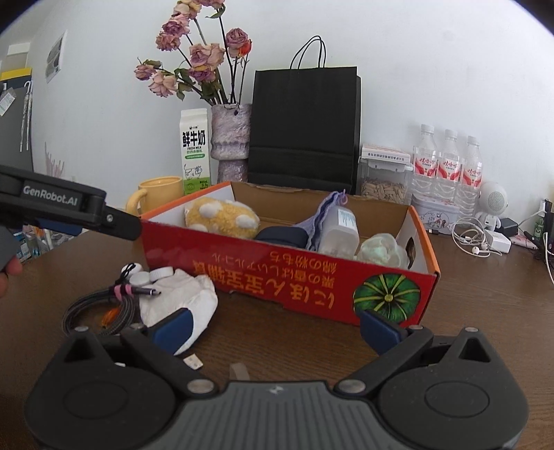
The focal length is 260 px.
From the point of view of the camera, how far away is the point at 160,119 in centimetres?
79.2

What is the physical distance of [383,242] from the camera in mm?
258

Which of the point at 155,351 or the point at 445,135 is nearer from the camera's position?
the point at 155,351

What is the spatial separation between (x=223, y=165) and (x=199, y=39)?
1.547 ft

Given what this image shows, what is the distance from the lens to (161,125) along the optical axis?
0.799 meters

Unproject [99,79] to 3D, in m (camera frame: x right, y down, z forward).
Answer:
(-0.879, -0.841, 0.826)

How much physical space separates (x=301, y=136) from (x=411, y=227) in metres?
0.334

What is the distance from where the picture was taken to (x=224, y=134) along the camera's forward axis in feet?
1.917

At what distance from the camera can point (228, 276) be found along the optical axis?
25.8 centimetres

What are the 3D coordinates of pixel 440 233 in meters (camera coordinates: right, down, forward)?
(0.339, -0.034, 0.459)

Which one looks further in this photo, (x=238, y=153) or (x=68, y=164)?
(x=68, y=164)

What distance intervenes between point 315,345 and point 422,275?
0.106 meters

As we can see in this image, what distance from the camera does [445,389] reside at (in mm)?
46

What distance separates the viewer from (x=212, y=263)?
0.258 m

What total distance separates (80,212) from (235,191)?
0.381 m

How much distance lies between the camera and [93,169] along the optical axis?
42.18 inches

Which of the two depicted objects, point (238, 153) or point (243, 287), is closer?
point (243, 287)
